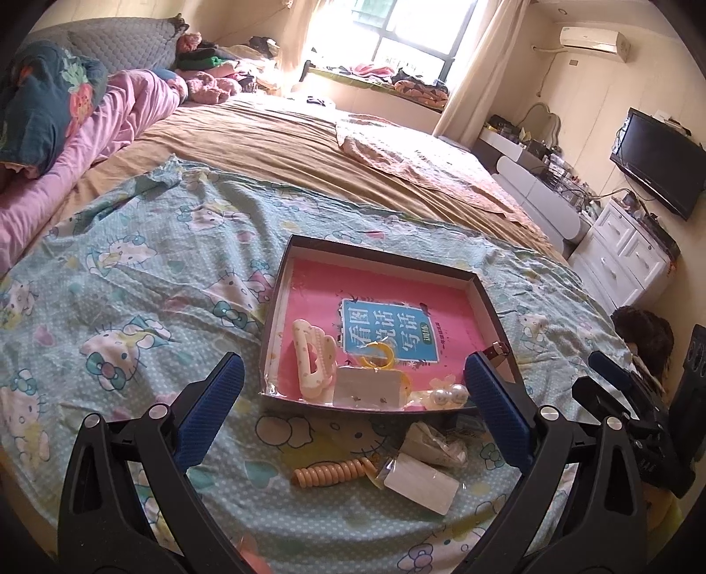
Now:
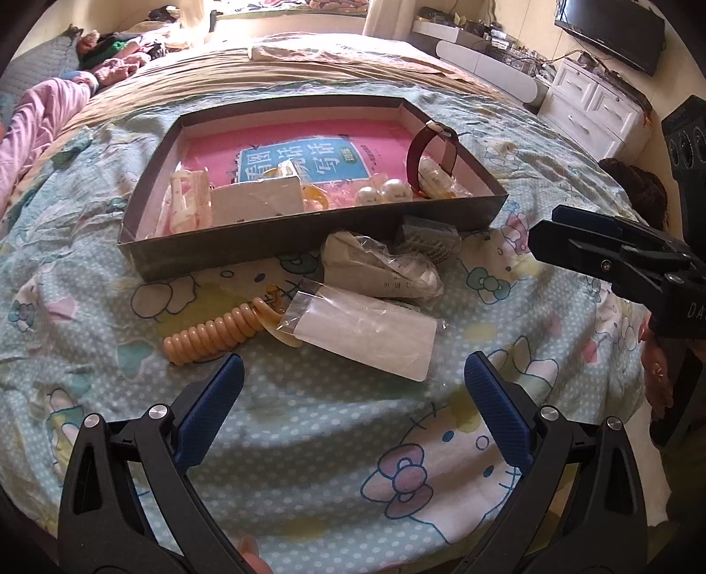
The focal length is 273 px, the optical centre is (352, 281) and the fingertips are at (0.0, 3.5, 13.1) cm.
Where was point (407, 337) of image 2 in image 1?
[443, 493]
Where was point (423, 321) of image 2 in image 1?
[452, 483]
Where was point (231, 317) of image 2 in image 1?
[347, 466]
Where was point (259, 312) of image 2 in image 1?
[365, 467]
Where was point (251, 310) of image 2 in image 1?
[361, 464]
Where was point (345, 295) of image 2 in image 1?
[413, 462]
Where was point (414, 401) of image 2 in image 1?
[437, 523]
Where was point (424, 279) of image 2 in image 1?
[459, 457]
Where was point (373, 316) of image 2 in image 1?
[427, 479]
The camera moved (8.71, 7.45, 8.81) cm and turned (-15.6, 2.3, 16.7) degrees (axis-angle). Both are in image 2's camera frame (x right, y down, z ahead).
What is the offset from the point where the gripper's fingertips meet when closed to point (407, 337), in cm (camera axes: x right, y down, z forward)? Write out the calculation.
In image 1: (443, 493)
Lens distortion: too large to triangulate
Depth by eye ≈ 13.2 cm
Right of the camera = (x - centre x) · depth / focal length = (407 - 352) · 13.2 / 273 = 2.7 cm
Down from the camera = (y - centre y) · depth / focal length = (337 - 281) · 13.2 / 273 = 2.7 cm
Offset = (right, down, depth) - fingertips = (2.7, 2.7, 13.2) - (0.0, 3.5, 13.1) = (2.7, -0.8, 0.1) cm
Is that point where the fingertips would close? maybe
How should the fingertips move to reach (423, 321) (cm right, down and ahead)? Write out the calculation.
In image 1: (452, 483)
Lens distortion: too large to triangulate
Depth by eye ≈ 13.7 cm
Right of the camera ≈ 3.7 cm
Down from the camera ≈ 2.1 cm
Offset = (right, down, depth) - fingertips = (3.7, 2.1, 13.7) - (0.0, 3.5, 13.1) = (3.7, -1.4, 0.6) cm
Is that point where the fingertips would close? maybe
